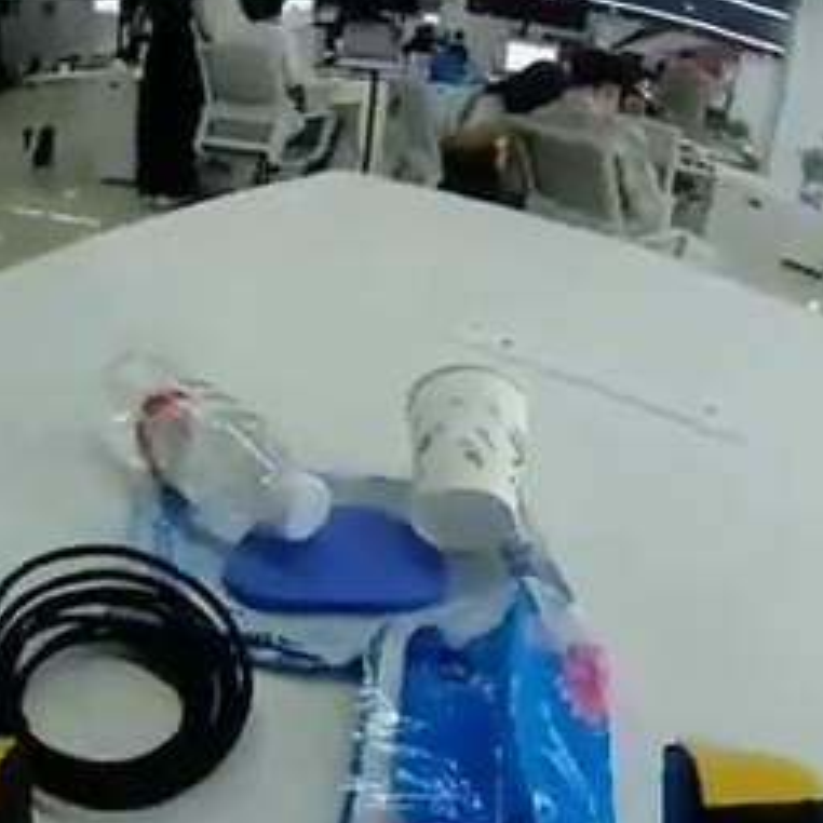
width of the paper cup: 57 mm
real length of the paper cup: 98 mm
